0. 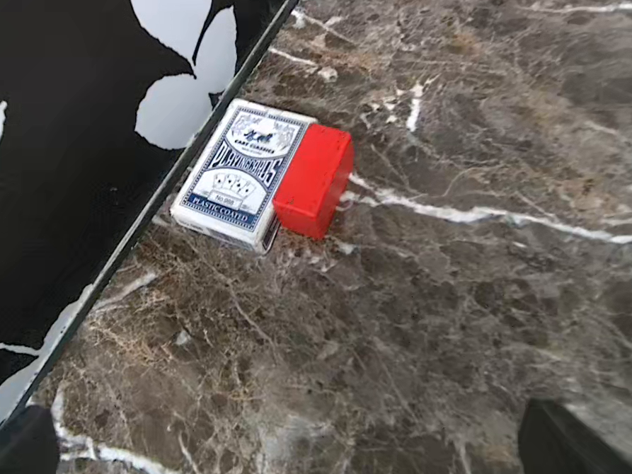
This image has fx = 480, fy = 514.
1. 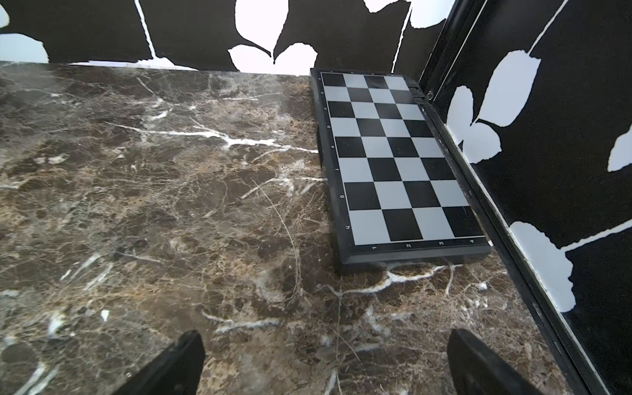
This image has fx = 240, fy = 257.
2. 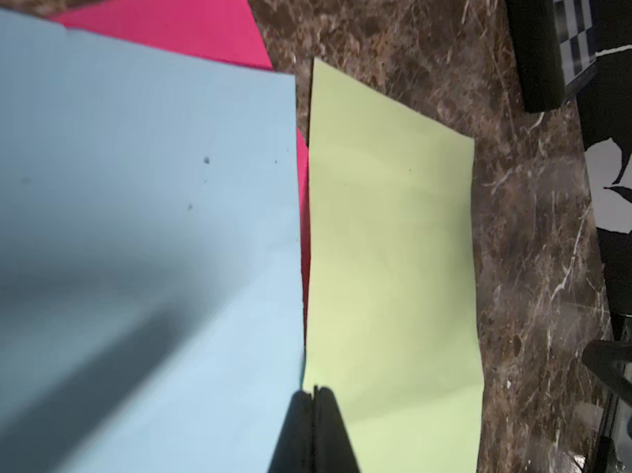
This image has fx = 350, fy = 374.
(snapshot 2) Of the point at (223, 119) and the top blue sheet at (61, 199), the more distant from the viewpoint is the point at (223, 119).
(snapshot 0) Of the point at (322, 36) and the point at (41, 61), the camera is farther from the point at (322, 36).
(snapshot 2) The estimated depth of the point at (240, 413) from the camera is 0.130 m.
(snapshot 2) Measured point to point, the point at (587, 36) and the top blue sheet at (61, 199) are 0.468 m apart.
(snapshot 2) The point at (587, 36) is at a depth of 0.349 m.
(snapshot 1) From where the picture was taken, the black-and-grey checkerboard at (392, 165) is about 0.269 m away.
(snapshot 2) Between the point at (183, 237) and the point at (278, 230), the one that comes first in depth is the point at (183, 237).
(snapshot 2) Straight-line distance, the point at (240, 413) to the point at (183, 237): 0.063 m.
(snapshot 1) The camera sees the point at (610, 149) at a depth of 0.245 m.
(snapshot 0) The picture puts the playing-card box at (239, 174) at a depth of 0.299 m.
